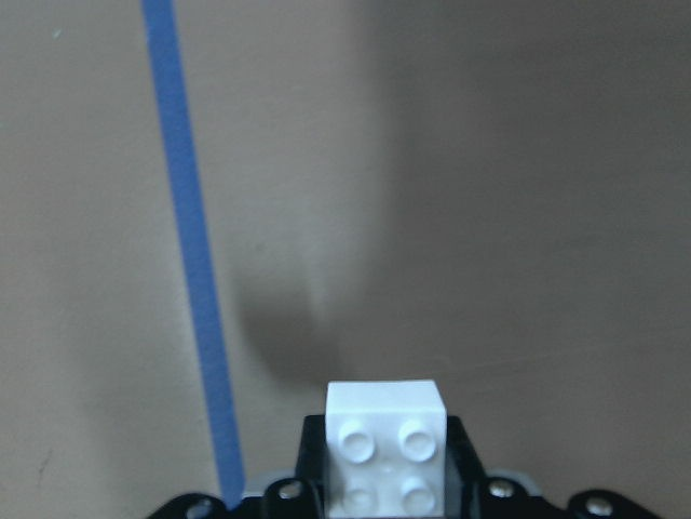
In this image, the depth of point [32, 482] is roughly 0.19 metres.
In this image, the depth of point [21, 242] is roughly 0.18 metres.
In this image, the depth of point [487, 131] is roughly 0.17 metres.
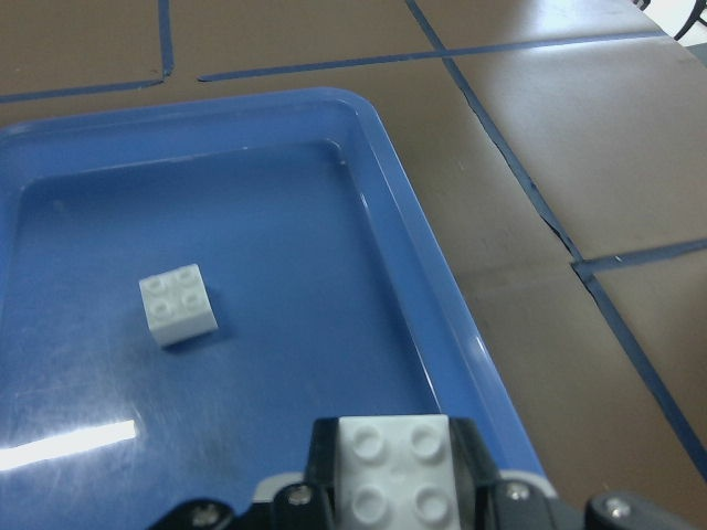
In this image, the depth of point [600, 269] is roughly 0.32 metres.
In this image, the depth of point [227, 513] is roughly 0.11 metres.
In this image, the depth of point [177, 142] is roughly 0.36 metres.
